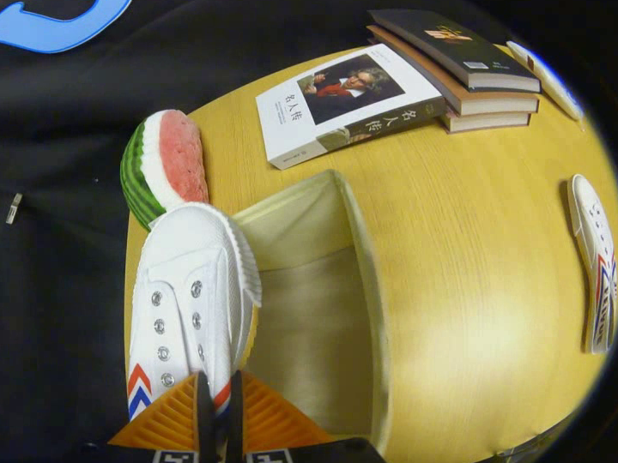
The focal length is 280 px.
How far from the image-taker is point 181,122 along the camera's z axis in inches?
17.50

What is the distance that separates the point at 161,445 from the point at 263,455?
35 millimetres

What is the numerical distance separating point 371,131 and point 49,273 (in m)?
0.97

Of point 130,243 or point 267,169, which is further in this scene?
point 130,243

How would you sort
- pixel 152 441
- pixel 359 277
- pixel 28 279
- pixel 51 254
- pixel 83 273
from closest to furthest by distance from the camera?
1. pixel 152 441
2. pixel 359 277
3. pixel 28 279
4. pixel 51 254
5. pixel 83 273

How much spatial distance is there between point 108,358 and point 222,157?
83.5 centimetres

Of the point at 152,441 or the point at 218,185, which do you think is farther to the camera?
the point at 218,185

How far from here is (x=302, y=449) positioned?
0.06m

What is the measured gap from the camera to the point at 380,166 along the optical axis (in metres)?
0.38

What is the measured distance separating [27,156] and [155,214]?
63.0 cm

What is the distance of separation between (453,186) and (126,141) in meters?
0.80

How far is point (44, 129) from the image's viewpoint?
46.1 centimetres

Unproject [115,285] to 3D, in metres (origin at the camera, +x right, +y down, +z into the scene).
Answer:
(-0.693, 0.218, 0.826)

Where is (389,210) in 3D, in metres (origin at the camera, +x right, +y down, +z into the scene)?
(0.104, -0.032, 0.352)

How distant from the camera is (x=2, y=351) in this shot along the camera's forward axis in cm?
33.8

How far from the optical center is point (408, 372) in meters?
0.27

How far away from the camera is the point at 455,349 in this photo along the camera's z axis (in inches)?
10.32

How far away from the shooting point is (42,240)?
609mm

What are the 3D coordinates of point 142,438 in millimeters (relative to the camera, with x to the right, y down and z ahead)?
(-49, 79, 56)

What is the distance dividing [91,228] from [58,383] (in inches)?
26.29

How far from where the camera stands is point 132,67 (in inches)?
17.86

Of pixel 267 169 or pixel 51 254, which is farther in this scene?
pixel 51 254

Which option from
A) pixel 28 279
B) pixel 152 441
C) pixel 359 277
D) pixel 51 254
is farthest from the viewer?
pixel 51 254
